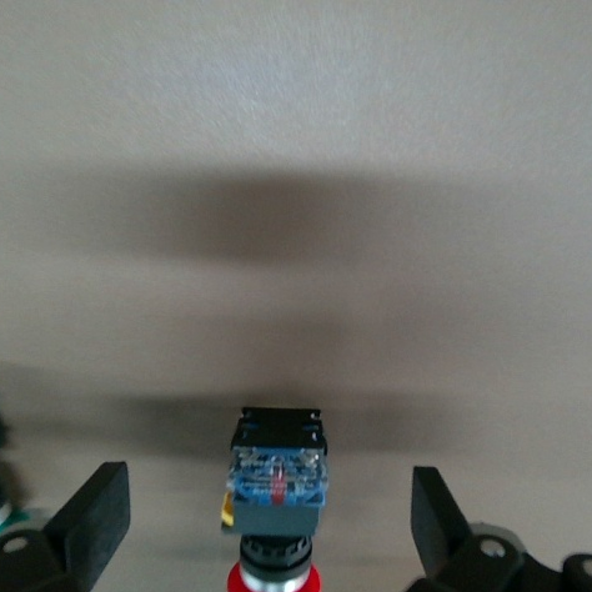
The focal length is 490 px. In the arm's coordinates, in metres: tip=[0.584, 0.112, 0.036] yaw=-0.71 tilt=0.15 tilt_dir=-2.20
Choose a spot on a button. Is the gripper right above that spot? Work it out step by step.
Button: at (276, 480)
Where the gripper would land: (275, 461)
Gap right in the image: about 0.000 m
Gap up in the image: about -0.006 m
Image right, in the arm's axes = (cos(yaw), sin(yaw)) = (cos(-0.71), sin(-0.71)) = (0.758, -0.652)
Image up, in the arm's axes = (-sin(yaw), cos(yaw)) = (0.652, 0.758)
Move = gap right * image right + gap up * image up = 0.000 * (0.758, -0.652) + (-0.006) * (0.652, 0.758) = (-0.004, -0.005) m
Target = tip + move = (0.584, 0.112) + (-0.004, -0.005) = (0.580, 0.107) m
Distance to move = sqrt((-0.004)^2 + (-0.005)^2) = 0.006 m
Lined up (within 0.02 m)? 0.006 < 0.02, so yes
